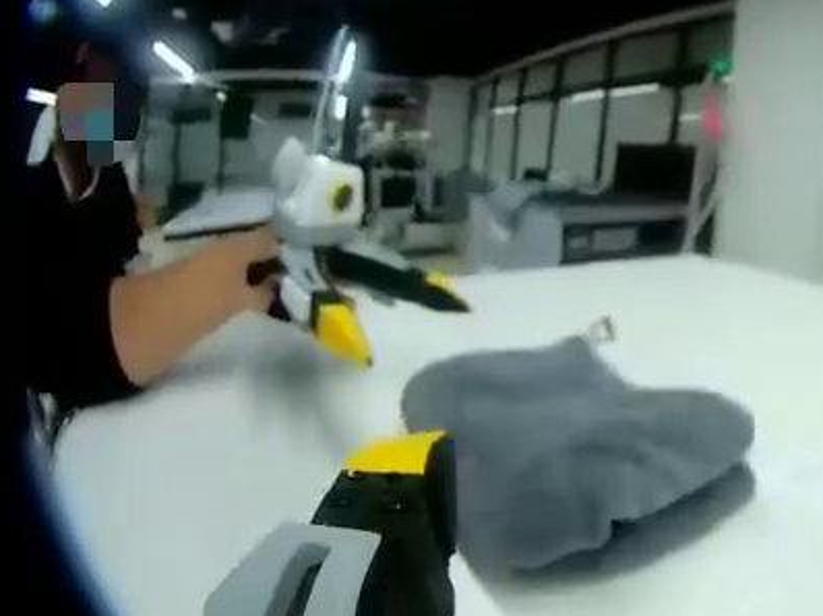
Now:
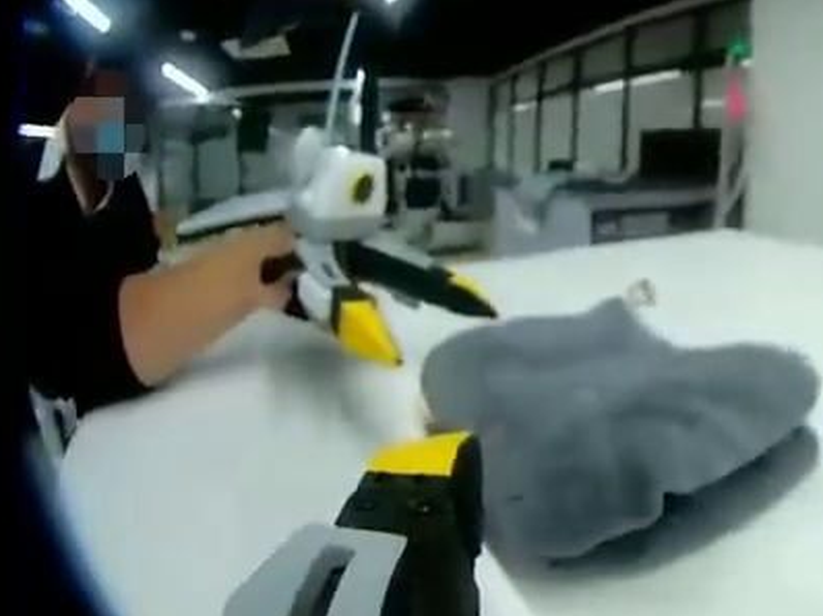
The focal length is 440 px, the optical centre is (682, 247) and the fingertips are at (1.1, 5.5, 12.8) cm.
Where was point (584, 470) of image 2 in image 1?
[547, 493]
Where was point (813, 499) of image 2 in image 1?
[748, 528]
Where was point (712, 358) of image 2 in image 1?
[660, 398]
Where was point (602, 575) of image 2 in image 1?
[562, 584]
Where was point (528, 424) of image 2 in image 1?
[500, 452]
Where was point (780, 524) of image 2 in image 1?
[717, 548]
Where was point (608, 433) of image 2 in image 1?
[568, 465]
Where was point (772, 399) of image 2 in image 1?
[711, 440]
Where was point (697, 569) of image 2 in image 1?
[643, 583]
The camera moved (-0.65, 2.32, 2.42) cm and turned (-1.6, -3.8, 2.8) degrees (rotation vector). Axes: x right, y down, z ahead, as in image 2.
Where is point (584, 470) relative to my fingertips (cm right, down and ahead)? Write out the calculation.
Same point in image 1: (547, 493)
Lens distortion: too large to triangulate
Depth by eye ≈ 13.8 cm
Right of the camera ≈ -3.4 cm
Down from the camera ≈ 7.9 cm
Offset = (right, down, depth) − fingertips = (-3.4, 7.9, 13.8) − (1.1, 5.5, 12.8) = (-4.5, 2.4, 1.0) cm
Between the fingers? no
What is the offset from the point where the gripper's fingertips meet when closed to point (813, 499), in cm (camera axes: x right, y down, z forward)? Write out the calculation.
Same point in image 1: (748, 528)
Lens distortion: too large to triangulate
Depth by eye ≈ 19.4 cm
Right of the camera ≈ 6.8 cm
Down from the camera ≈ 13.1 cm
Offset = (right, down, depth) − fingertips = (6.8, 13.1, 19.4) − (1.1, 5.5, 12.8) = (5.7, 7.6, 6.6) cm
Between the fingers? no
